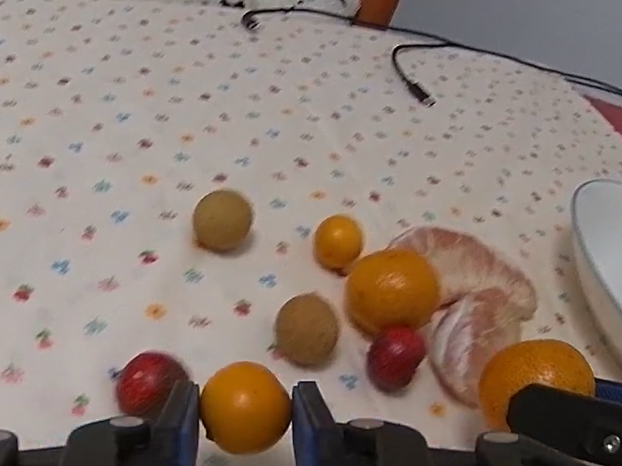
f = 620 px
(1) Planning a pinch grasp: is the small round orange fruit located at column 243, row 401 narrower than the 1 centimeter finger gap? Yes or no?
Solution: no
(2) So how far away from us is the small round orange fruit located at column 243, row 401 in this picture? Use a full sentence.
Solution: The estimated depth of the small round orange fruit located at column 243, row 401 from the camera is 14.4 centimeters.
